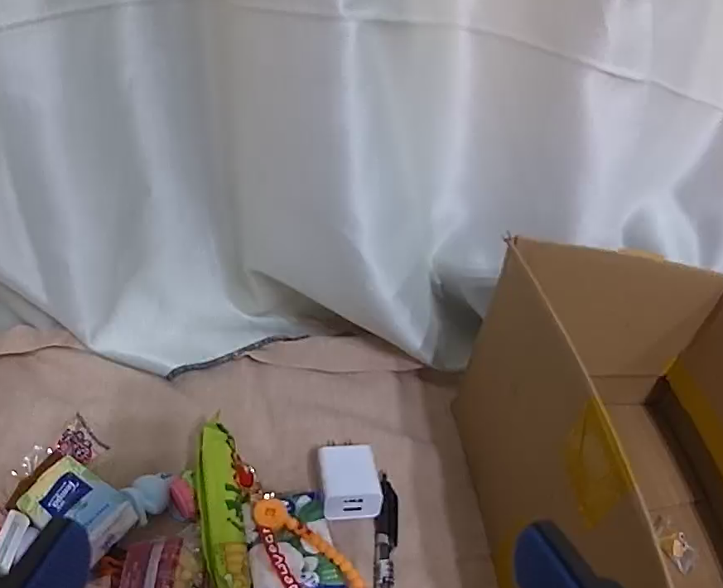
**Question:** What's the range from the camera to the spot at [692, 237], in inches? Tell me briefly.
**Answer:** It's about 18.3 in away.

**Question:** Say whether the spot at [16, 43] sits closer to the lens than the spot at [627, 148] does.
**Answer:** Yep

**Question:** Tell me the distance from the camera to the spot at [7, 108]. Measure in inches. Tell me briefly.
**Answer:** It's 11.1 in away.

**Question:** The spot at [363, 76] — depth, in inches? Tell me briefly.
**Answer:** Approximately 11.1 in.

